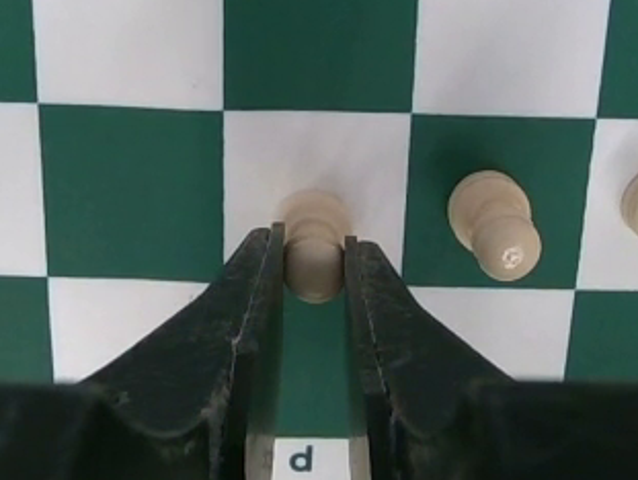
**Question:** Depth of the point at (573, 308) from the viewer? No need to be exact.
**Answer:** Roughly 0.17 m from the viewpoint.

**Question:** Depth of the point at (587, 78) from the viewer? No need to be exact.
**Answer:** Roughly 0.15 m from the viewpoint.

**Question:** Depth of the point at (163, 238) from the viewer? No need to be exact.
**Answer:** Roughly 0.17 m from the viewpoint.

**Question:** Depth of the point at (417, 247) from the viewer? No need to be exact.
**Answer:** Roughly 0.17 m from the viewpoint.

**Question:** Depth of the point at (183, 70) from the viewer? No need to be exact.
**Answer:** Roughly 0.15 m from the viewpoint.

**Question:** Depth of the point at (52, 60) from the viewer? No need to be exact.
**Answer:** Roughly 0.15 m from the viewpoint.

